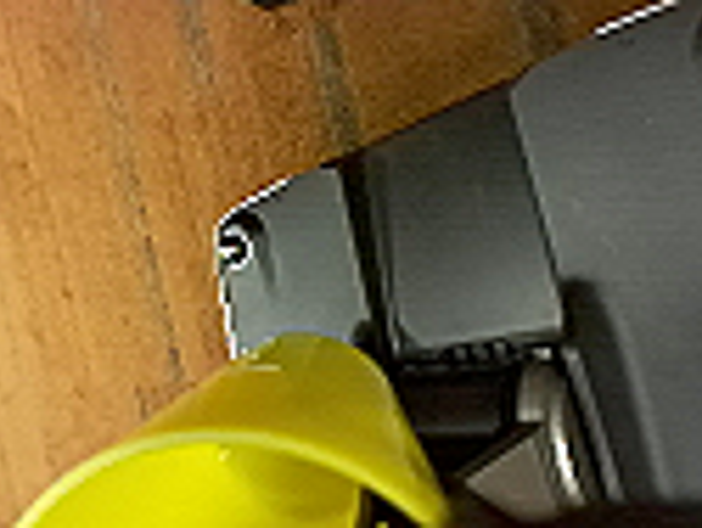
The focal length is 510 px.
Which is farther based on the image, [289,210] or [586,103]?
[289,210]

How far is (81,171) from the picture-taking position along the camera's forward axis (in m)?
1.307

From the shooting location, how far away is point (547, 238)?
1.389ft

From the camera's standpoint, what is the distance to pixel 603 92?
15.74 inches

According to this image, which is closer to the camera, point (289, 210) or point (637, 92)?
point (637, 92)

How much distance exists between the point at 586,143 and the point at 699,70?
83 mm

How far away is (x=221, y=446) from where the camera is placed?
120mm

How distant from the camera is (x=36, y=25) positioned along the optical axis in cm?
132.9

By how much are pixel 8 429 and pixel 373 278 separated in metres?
1.890

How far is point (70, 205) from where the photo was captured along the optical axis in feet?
4.472

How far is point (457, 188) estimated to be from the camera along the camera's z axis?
0.513m

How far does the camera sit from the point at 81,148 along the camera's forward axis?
1.292 metres

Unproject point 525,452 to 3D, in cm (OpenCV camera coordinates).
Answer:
(10.9, 11.9, 32.5)

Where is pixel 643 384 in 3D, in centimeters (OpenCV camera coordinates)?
(21.4, 8.9, 38.2)

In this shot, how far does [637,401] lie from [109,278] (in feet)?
4.090

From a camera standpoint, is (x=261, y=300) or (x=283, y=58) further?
(x=283, y=58)

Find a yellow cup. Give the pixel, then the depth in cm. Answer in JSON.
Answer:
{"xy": [266, 440], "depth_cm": 10.4}

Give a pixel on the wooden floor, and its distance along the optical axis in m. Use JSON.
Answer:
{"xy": [30, 210], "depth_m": 1.490}

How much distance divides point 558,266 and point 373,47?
52.2cm
